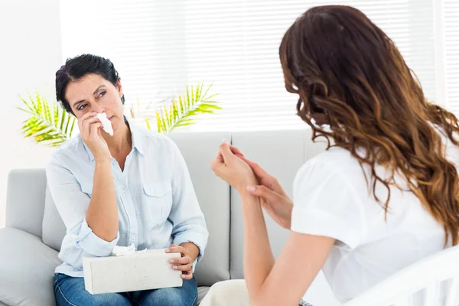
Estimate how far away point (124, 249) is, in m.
2.512
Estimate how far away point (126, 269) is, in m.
2.460
